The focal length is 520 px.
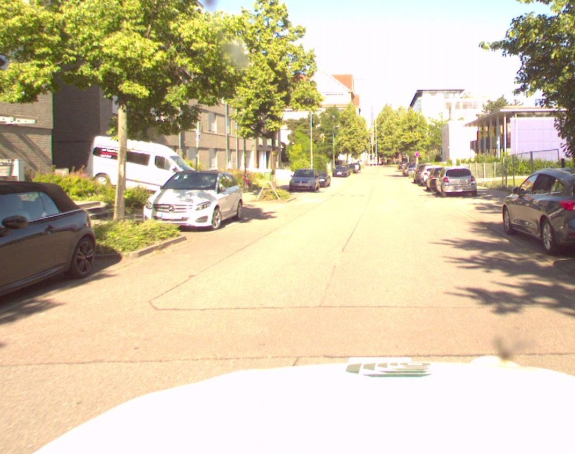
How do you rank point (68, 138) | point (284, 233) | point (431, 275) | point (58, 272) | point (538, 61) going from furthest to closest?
point (68, 138)
point (538, 61)
point (284, 233)
point (58, 272)
point (431, 275)

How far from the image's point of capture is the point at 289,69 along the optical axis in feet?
81.7

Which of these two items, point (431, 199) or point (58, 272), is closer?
point (58, 272)

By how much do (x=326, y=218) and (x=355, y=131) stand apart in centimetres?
5687

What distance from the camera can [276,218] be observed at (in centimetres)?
1733

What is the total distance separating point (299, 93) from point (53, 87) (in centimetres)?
1499

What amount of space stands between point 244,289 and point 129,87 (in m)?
4.69

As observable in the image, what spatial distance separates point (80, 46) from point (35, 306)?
21.7 ft

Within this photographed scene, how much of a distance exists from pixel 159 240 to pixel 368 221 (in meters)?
6.00

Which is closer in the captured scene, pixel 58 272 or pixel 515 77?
pixel 58 272

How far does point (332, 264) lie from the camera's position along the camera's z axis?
8.47 meters

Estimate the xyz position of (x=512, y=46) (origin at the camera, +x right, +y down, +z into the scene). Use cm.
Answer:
(740, -578, 1554)

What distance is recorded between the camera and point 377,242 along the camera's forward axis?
10.5 metres

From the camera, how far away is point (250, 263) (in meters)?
9.04

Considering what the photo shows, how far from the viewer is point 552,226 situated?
8140 millimetres

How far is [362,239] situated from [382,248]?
1.31 metres

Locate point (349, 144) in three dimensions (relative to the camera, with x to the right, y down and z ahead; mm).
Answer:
(8790, -11156, 70295)

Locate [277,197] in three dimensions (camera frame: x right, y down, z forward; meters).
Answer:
(-0.26, -1.47, 25.59)

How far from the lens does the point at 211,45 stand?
35.7 ft

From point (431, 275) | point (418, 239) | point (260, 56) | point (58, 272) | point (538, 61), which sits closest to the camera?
point (431, 275)

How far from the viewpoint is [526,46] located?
1566 centimetres

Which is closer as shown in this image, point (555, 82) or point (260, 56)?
point (555, 82)

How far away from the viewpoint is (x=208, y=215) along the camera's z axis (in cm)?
1393
